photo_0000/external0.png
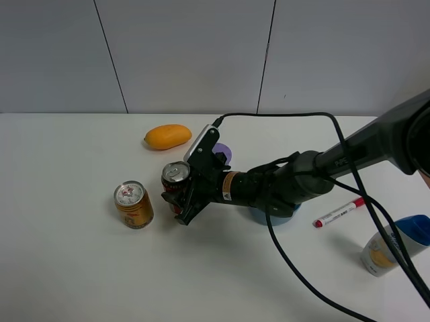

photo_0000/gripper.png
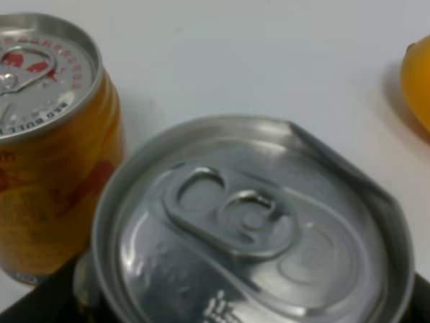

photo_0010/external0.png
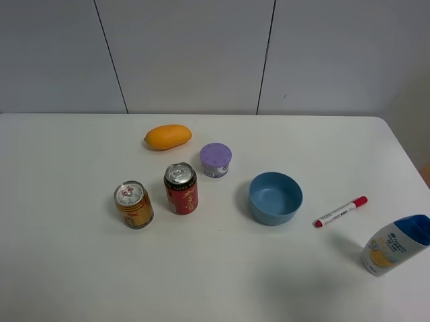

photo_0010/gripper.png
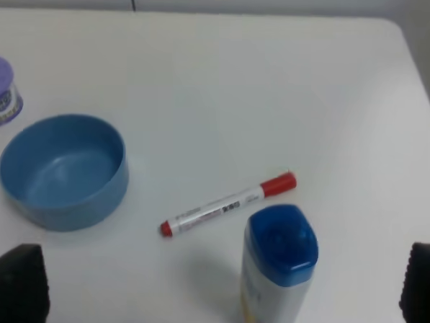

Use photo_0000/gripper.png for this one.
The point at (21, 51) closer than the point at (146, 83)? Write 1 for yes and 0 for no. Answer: 1
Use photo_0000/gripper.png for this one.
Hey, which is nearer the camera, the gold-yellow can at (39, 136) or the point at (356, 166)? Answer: the gold-yellow can at (39, 136)
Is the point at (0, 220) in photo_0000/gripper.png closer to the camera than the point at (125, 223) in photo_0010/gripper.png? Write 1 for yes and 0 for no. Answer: 1
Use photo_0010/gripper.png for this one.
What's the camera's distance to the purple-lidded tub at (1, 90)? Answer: about 46.1 centimeters
